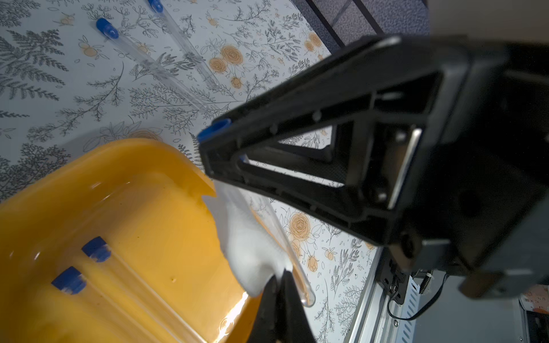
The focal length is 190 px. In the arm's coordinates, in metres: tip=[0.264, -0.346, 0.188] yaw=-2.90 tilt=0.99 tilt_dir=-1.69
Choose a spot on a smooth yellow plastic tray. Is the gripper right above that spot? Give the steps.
Smooth yellow plastic tray: pixel (126, 194)
Spot straight below the gripper: (212, 271)
Error right in the picture ≈ -0.102 m
Error up in the picture ≈ 0.072 m
Picture right, in the arm's axes = (cos(yaw), sin(yaw)) = (cos(-2.90), sin(-2.90)) = (-0.971, -0.239)
Picture up, in the arm's axes = (-sin(yaw), cos(yaw)) = (0.239, -0.971)
Move = error right * picture right + error up * picture up = -0.102 * (-0.971, -0.239) + 0.072 * (0.239, -0.971) = (0.116, -0.046) m
New position = tip + move = (0.264, -0.346) + (0.116, -0.046) = (0.380, -0.392) m
Length of the move = sqrt(0.116^2 + (-0.046)^2) = 0.125 m
Lined up (within 0.02 m)? 0.125 >= 0.02, so no
